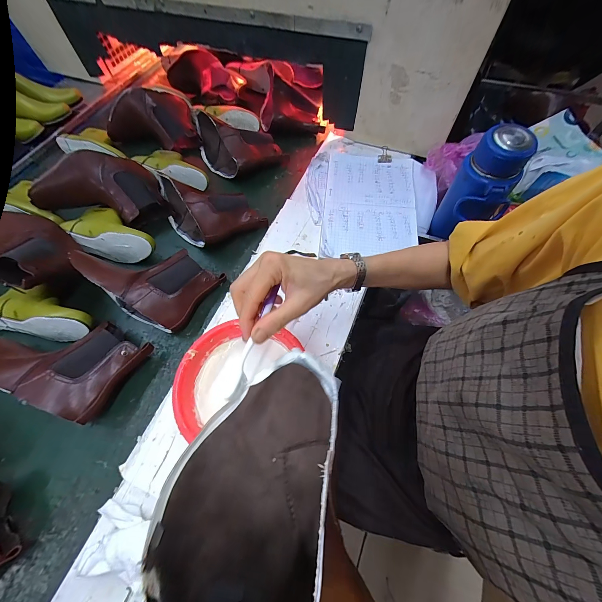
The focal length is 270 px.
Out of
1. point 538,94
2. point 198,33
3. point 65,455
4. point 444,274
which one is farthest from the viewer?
point 538,94

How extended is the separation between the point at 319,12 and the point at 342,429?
81.0 cm

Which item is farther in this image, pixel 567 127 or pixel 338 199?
pixel 567 127

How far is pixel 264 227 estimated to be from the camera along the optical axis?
61.2cm

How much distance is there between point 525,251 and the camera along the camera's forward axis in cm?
25.3

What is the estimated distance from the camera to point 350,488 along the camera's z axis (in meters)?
0.42

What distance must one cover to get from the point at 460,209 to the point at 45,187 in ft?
2.83

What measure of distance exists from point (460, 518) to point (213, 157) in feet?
2.96

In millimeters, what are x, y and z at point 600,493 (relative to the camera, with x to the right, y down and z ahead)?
(143, 92, 127)

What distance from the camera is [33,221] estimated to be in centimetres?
55.9

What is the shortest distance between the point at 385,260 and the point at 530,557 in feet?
0.92

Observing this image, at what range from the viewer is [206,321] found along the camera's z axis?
53.0cm

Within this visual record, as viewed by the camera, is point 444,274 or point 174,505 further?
point 444,274

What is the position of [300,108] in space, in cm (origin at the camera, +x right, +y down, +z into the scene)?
(-0.1, -54.5, 75.1)

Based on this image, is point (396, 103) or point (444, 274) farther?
point (396, 103)

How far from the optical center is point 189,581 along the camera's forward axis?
0.17 meters

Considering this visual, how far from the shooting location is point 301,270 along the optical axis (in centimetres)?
28.4

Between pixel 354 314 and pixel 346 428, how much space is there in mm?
200

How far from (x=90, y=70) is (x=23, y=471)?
115.1cm

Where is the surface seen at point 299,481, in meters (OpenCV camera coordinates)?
(-0.001, 0.146, 0.215)

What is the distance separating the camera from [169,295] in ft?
1.60

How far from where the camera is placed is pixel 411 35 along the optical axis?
0.52 metres

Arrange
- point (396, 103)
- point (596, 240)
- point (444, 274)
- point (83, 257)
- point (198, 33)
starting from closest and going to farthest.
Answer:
1. point (596, 240)
2. point (444, 274)
3. point (83, 257)
4. point (396, 103)
5. point (198, 33)
